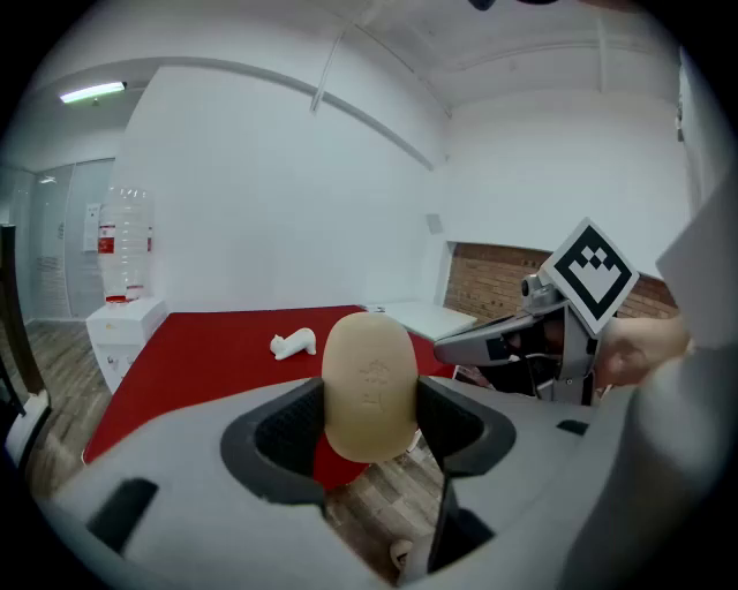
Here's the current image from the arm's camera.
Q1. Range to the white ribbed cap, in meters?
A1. not found

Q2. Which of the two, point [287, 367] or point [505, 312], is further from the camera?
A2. point [505, 312]

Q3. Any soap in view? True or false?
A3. true

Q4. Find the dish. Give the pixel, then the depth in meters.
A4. not in the image

